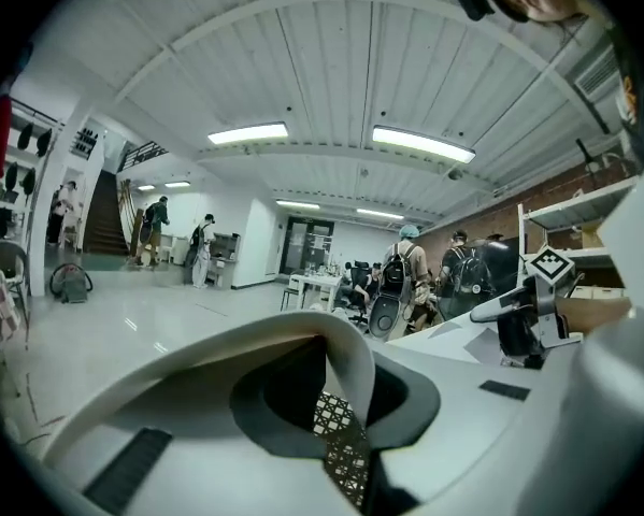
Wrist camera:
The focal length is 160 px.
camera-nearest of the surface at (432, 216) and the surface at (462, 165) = The surface at (462, 165).
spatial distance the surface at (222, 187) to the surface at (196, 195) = 93 centimetres.
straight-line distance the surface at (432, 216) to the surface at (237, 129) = 466 centimetres.
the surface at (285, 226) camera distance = 479 centimetres.
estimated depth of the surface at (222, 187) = 389 centimetres.
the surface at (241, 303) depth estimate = 292 centimetres.
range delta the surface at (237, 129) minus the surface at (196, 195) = -234 centimetres.
